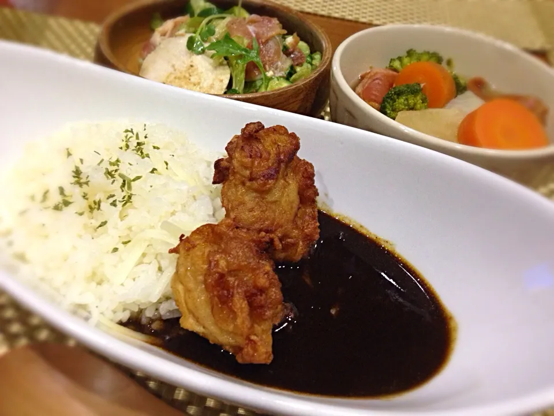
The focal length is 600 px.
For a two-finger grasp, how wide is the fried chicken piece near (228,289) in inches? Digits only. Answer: 1.6
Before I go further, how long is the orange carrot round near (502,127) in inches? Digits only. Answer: 1.7
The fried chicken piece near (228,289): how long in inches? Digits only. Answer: 2.4
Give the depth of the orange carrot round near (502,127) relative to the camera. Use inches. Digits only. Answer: 11.9
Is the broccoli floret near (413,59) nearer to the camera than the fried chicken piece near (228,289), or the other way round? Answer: fried chicken piece
